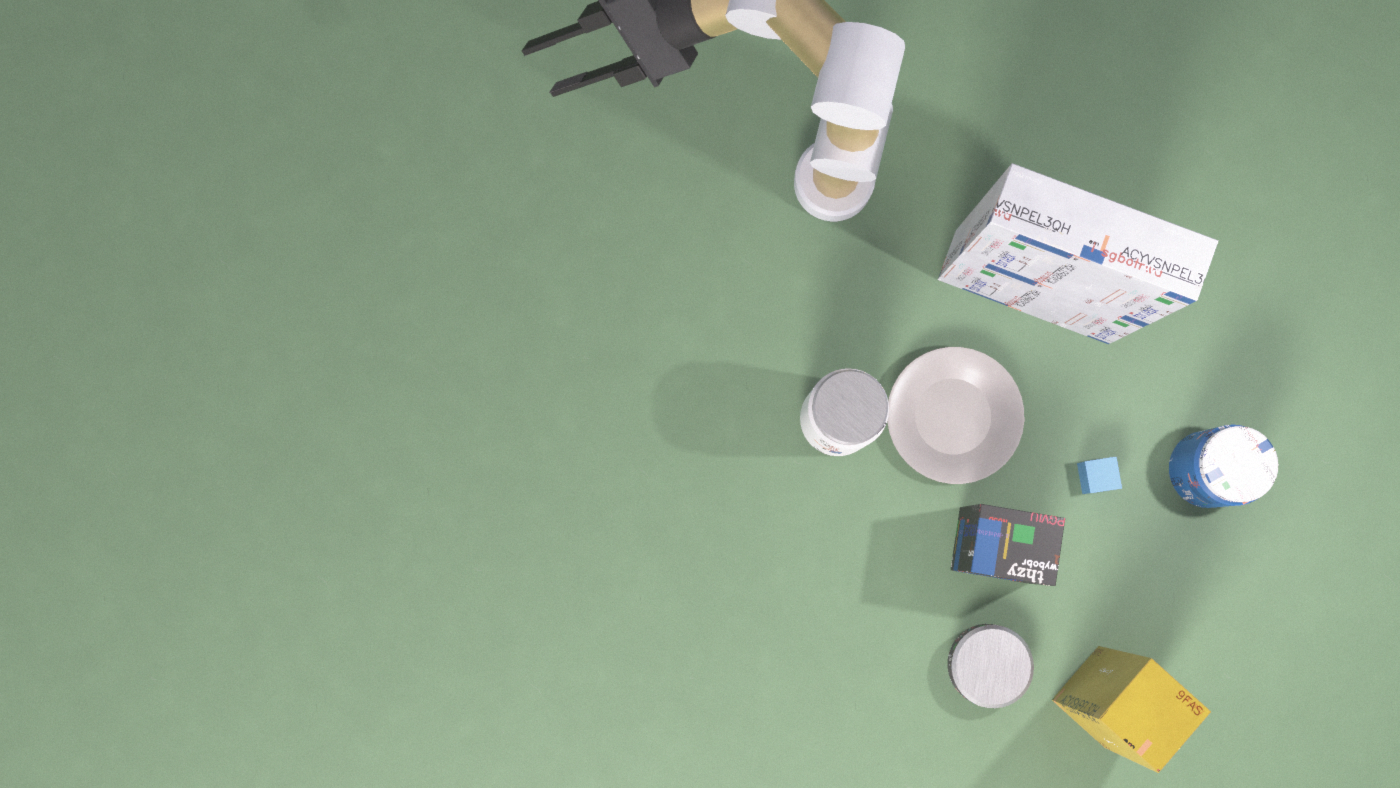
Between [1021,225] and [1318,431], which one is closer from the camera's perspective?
[1021,225]

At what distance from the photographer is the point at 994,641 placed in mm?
1600

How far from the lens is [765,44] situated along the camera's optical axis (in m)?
1.698

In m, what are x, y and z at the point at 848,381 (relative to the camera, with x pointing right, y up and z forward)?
(0.146, 0.012, 1.522)

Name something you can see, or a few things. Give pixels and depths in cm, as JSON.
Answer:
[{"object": "box", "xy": [1008, 544], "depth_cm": 152.3}, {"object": "jar", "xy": [1223, 466], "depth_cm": 154.7}]

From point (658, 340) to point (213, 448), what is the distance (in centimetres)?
48.6

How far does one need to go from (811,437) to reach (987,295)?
250 mm

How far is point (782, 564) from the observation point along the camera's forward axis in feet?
5.386

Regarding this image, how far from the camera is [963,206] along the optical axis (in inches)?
66.21

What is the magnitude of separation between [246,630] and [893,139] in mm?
867

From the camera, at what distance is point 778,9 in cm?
133.7

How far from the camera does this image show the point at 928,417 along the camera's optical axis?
1.654 m

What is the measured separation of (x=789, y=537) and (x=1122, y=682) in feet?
1.223

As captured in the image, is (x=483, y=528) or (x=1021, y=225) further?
(x=483, y=528)

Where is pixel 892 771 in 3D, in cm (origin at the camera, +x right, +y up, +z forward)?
(20.1, -39.4, 162.1)

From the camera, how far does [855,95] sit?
128.1 centimetres

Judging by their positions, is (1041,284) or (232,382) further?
(232,382)

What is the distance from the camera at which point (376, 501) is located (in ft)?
5.397
